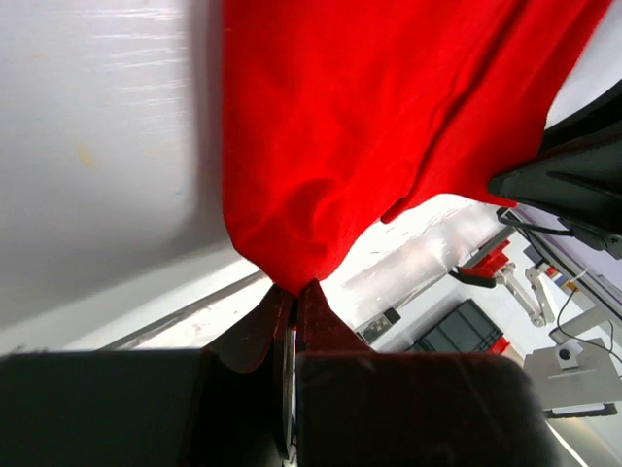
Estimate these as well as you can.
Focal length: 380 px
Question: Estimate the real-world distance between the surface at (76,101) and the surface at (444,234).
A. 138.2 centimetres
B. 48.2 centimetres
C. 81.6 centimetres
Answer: B.

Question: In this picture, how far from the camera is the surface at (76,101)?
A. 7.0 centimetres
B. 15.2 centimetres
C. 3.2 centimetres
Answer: A.

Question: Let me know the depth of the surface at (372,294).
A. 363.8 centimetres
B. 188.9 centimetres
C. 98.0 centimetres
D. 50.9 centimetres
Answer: D.

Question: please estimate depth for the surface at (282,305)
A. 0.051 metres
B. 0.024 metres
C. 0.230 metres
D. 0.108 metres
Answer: D.

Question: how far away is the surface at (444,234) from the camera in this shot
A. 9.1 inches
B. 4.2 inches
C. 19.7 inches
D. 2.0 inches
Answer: C.

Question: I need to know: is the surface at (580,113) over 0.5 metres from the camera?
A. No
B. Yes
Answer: A.

